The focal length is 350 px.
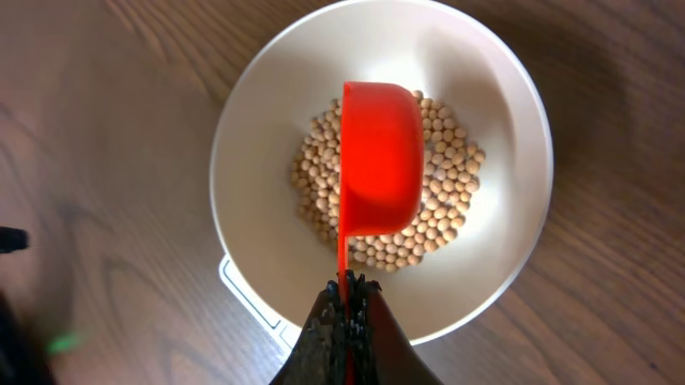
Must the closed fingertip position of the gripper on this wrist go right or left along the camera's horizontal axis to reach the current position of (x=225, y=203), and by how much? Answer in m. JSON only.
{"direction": "left", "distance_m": 0.064}

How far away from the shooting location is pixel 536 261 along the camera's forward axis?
8.81 inches

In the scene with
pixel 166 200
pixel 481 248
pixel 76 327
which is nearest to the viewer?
pixel 481 248

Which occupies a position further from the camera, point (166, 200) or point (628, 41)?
point (166, 200)

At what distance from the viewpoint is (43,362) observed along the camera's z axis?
0.403 meters

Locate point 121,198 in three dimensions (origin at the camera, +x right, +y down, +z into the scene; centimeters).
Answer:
(-23.2, 0.8, 36.8)

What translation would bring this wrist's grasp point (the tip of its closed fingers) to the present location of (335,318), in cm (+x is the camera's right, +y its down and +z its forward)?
(-0.1, -0.5, -1.4)

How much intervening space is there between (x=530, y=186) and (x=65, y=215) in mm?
475

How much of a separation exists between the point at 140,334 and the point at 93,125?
0.237 meters

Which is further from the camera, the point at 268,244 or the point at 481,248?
the point at 268,244

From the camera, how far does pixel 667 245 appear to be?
7.91 inches

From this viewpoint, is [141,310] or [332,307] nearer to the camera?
[332,307]

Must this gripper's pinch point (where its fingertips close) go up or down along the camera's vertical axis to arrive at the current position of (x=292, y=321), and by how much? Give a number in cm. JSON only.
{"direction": "down", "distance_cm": 3.1}

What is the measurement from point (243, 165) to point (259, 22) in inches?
6.89

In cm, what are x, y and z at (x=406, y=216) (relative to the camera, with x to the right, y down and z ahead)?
(2.0, 0.8, 10.3)

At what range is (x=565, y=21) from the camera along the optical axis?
225mm

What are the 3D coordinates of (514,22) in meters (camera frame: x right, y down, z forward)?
(0.120, -0.115, 0.236)

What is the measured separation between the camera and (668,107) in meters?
0.204

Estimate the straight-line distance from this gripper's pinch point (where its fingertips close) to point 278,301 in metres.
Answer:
0.097

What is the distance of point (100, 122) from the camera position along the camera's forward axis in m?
0.387

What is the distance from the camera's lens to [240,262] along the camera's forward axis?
0.189 metres

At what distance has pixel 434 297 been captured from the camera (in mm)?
174

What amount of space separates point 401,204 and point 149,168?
332 mm

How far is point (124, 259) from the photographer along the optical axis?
361 millimetres

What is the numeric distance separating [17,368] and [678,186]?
645mm

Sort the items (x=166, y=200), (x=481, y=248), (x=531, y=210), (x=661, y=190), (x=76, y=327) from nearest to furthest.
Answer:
(x=531, y=210) → (x=481, y=248) → (x=661, y=190) → (x=166, y=200) → (x=76, y=327)

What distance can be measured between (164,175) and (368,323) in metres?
0.332
